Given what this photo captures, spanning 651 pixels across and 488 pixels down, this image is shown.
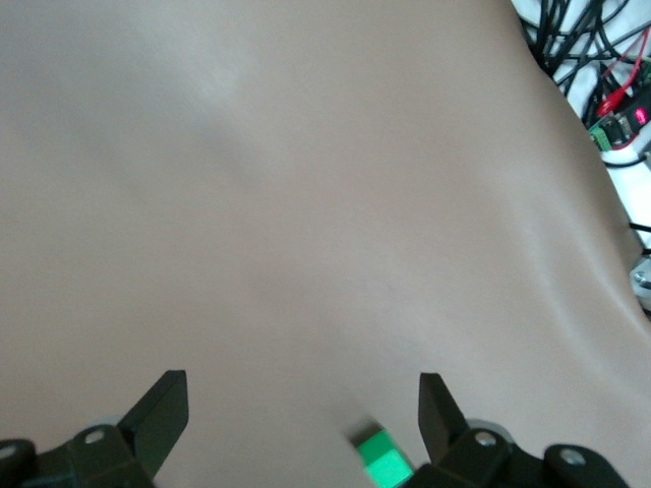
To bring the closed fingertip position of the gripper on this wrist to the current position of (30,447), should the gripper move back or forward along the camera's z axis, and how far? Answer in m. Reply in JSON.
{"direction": "back", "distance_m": 0.062}

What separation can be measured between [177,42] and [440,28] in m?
0.248

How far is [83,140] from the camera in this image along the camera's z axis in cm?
33.8

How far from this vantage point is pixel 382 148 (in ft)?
1.271

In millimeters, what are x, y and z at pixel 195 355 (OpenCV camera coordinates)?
(-129, 104, 380)

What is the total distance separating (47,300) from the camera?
352 millimetres

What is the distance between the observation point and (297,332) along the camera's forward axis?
40.0cm

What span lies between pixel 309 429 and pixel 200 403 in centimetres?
11.8

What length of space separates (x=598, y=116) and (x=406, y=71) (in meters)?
0.243

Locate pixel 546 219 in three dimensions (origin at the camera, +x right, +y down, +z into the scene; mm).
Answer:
(244, -33, 438)

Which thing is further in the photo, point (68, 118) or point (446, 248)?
point (446, 248)

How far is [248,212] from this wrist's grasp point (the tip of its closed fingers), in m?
0.236

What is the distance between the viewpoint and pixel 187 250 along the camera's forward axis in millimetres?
364

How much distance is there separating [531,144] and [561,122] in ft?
0.150

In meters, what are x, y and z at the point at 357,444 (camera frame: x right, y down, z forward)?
(0.032, 0.215, 0.429)

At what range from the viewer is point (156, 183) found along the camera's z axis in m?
0.351

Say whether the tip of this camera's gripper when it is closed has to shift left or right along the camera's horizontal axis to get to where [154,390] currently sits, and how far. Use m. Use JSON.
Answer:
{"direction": "left", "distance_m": 0.049}

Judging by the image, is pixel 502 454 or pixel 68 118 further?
pixel 68 118

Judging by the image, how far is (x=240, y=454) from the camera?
15.95 inches

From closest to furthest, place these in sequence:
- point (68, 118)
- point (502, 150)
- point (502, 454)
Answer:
1. point (502, 454)
2. point (68, 118)
3. point (502, 150)

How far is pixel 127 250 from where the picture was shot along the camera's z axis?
1.167ft

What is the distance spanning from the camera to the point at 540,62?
0.422 meters

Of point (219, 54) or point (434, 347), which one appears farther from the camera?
point (434, 347)

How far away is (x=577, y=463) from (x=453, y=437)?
1.20 inches

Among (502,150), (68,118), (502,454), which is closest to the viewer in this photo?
(502,454)

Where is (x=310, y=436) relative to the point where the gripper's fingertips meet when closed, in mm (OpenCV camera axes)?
(-9, 140, 257)

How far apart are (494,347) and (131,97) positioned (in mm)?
446
